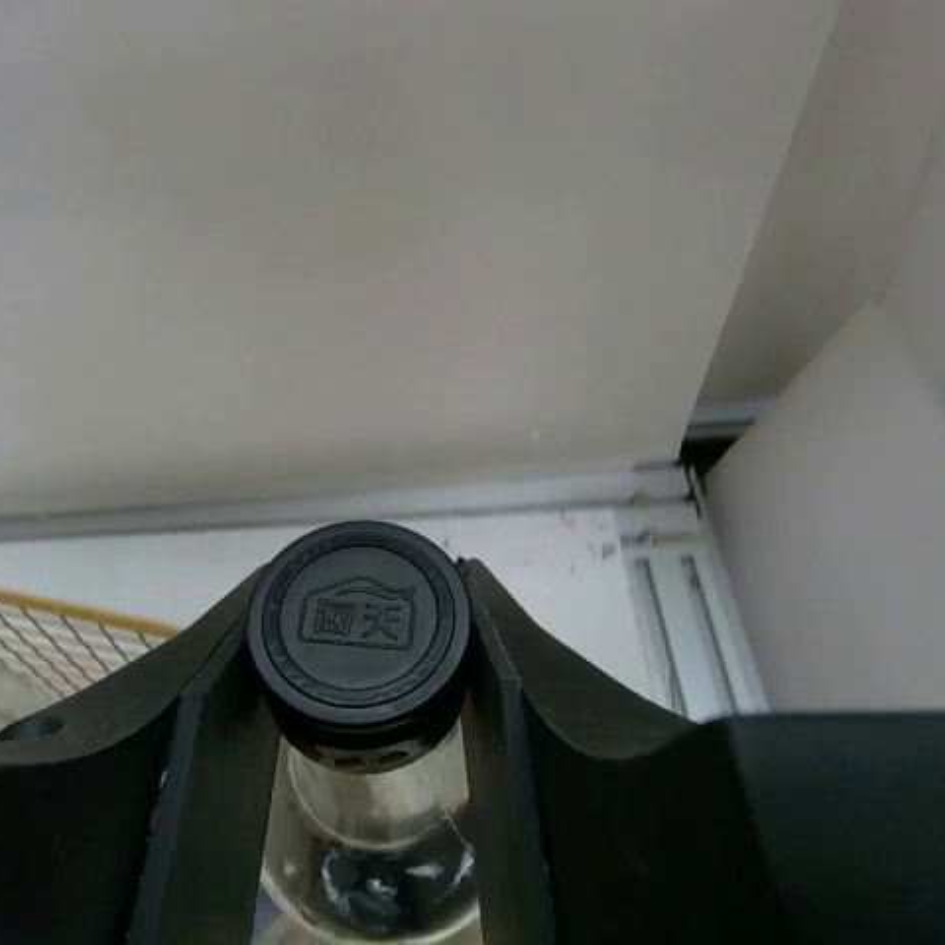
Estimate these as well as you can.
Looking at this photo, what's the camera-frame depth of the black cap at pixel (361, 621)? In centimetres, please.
10.9 cm from the camera.
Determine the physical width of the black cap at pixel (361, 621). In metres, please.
Somewhere near 0.029 m.
